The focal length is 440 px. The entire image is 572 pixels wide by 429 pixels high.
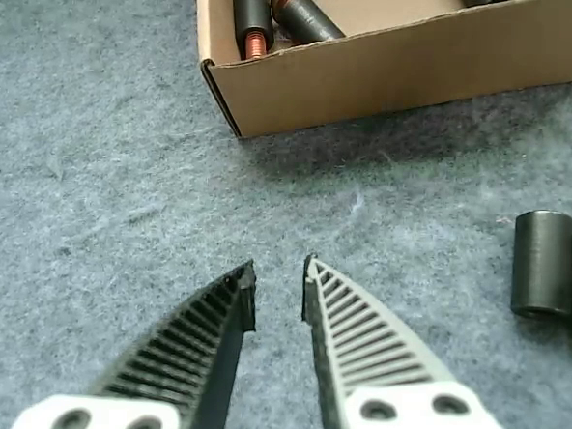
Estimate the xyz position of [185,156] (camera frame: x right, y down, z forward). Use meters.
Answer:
(-0.047, -0.027, 0.203)

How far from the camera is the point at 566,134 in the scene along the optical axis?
0.571 ft

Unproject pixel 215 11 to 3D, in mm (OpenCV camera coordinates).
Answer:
(-28, -83, 176)

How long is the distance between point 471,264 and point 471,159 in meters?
0.043

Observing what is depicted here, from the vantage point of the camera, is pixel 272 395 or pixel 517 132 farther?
pixel 517 132

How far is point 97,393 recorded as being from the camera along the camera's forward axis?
8.0cm

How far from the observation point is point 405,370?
87 mm

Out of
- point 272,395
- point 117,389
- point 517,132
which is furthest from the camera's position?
point 517,132

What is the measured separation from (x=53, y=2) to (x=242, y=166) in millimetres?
176

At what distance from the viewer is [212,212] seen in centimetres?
19.0

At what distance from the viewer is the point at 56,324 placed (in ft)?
0.602

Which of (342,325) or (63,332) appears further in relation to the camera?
(63,332)

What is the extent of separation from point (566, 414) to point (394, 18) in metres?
0.175

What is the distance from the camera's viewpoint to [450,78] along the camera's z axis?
0.572ft

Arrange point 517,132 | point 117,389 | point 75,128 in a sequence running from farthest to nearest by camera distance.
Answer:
1. point 75,128
2. point 517,132
3. point 117,389

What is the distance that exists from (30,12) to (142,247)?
183mm

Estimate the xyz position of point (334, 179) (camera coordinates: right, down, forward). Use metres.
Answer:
(0.021, -0.015, 0.185)

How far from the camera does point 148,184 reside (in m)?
0.201

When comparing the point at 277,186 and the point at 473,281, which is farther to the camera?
the point at 277,186

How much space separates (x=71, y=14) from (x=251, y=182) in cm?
16.6

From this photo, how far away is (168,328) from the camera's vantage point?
0.098 meters

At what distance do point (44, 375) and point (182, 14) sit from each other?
0.627 feet

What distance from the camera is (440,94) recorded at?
0.600 ft
